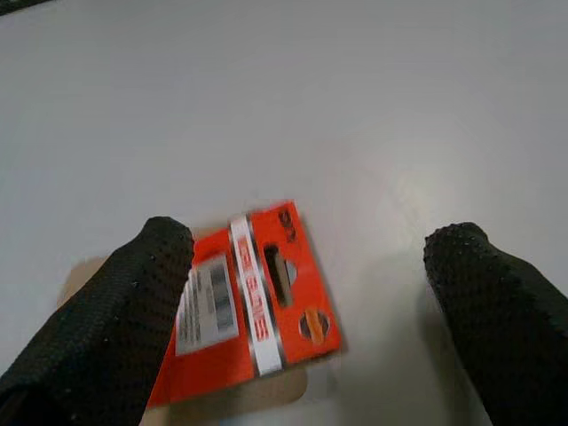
**what depth is the spot at pixel <367, 163> at
[A] 0.154 m
[B] 0.310 m**
A

**Guess how far the spot at pixel <531, 295> is from the lens.
[A] 0.098 m
[B] 0.064 m**
B

**checking depth order, the spot at pixel <307, 152> or the spot at pixel <242, 401> nearer the camera?
[A] the spot at pixel <242, 401>
[B] the spot at pixel <307, 152>**
A

**Give the depth of the orange packaging card @ <253, 306> relative to the camera.
[A] 0.346 m
[B] 0.115 m
[C] 0.200 m
[D] 0.600 m**
B

**Which sits further from the lens, the spot at pixel <88, 310> or the spot at pixel <463, 240>?
[A] the spot at pixel <88, 310>
[B] the spot at pixel <463, 240>**
B

